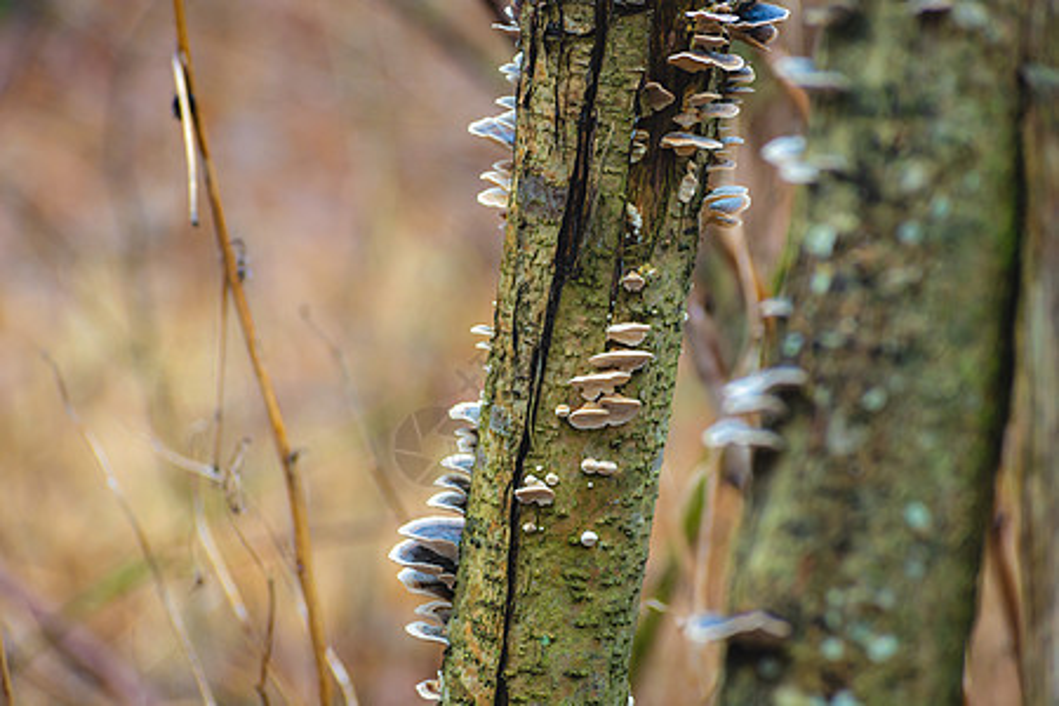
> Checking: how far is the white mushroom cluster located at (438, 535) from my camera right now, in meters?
0.644 m.
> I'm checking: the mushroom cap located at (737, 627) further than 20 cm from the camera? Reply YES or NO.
YES.
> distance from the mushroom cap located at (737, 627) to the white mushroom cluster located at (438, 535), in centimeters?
17.0 cm.
